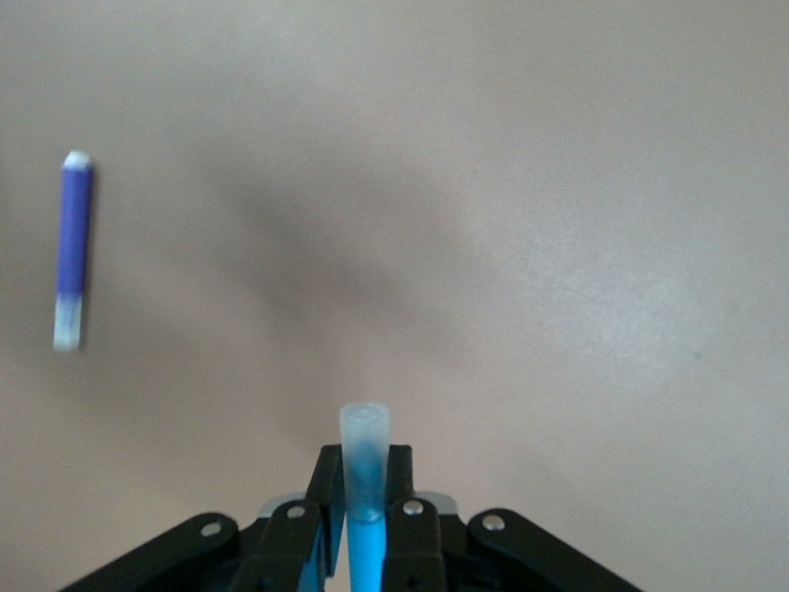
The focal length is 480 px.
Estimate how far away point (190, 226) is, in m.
0.317
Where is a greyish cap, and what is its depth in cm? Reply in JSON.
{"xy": [363, 476], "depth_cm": 14.3}
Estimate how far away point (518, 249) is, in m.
0.294
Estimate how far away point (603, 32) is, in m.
0.270
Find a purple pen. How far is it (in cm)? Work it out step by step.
Position in the image: (73, 247)
Endpoints: (68, 351), (78, 150)
Size in pixels = √((78 − 68)² + (351 − 150)²) = 201 px
True size ≈ 14.2 cm
Distance = focal length × true size ÷ size in pixels = 480 × 14.2 ÷ 201 = 33.9 cm
